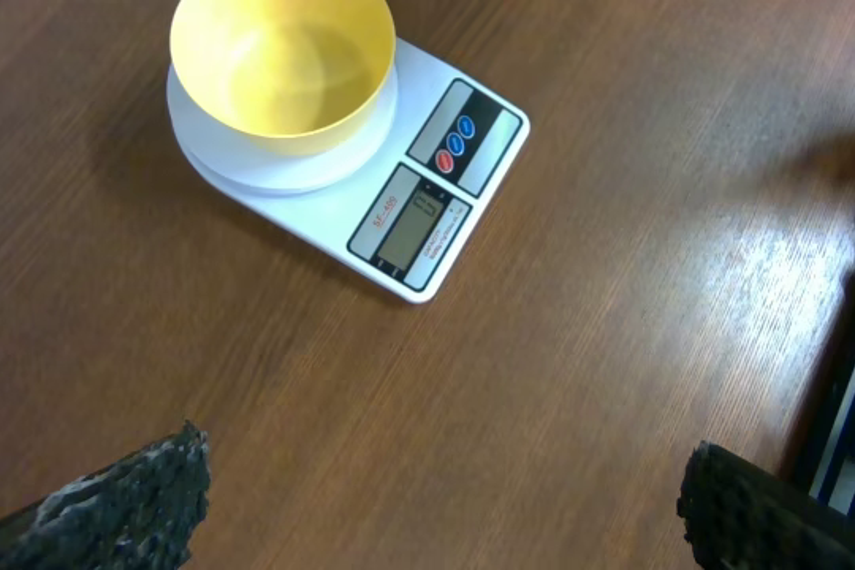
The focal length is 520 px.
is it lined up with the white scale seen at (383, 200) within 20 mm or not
No
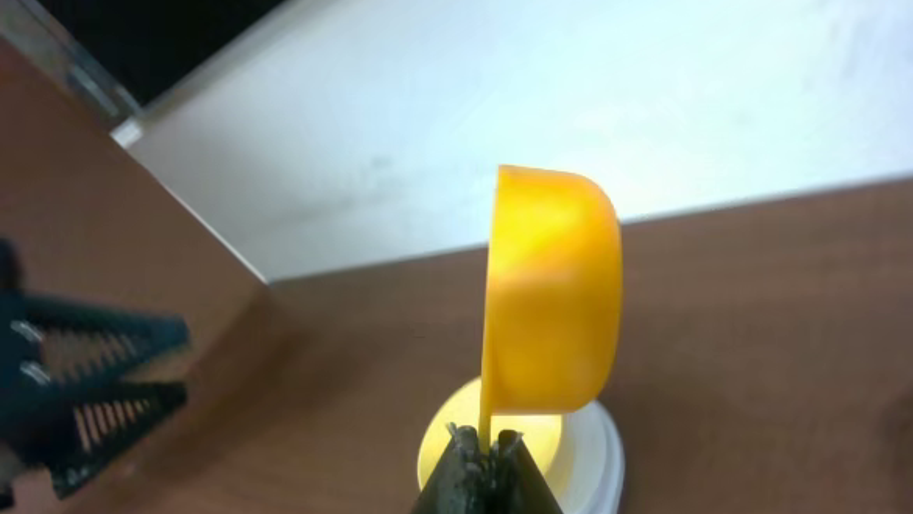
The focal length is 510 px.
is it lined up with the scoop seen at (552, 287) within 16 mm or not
No
